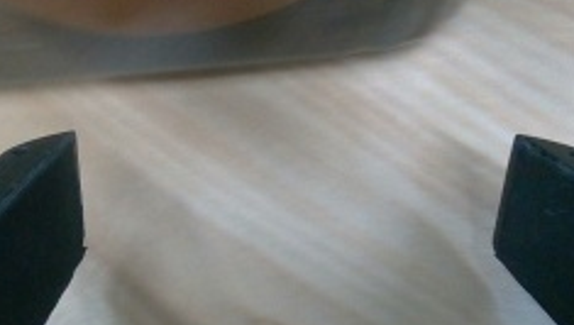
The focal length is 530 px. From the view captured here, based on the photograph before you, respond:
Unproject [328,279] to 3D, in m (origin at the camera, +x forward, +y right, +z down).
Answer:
(0.110, 0.008, 0.024)

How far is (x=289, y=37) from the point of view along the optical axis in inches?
5.46

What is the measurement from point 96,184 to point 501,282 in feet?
0.29

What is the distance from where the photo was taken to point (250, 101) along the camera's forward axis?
0.425 ft

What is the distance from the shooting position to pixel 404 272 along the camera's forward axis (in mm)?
111

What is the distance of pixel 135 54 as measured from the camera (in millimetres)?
135

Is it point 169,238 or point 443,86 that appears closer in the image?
point 169,238

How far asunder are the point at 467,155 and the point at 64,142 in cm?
8.7

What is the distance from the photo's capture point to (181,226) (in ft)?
0.38

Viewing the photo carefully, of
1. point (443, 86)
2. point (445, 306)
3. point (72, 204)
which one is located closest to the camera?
point (72, 204)

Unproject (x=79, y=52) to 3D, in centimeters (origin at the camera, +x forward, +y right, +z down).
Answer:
(13.5, -5.5, -2.9)

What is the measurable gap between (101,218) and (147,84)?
37mm

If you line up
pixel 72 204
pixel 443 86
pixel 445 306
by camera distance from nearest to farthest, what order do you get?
1. pixel 72 204
2. pixel 445 306
3. pixel 443 86

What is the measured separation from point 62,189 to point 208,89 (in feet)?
0.18

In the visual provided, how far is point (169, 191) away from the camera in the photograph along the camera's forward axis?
0.386 ft

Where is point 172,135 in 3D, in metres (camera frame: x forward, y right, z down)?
(0.124, -0.027, -0.006)

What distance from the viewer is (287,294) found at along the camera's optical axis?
0.356 ft

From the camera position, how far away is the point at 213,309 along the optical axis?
10.7cm

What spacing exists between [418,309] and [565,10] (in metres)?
0.09

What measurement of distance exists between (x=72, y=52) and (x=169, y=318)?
0.07m

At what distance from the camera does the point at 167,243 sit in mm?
112

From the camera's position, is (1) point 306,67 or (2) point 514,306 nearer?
(2) point 514,306

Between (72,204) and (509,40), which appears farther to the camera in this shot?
(509,40)
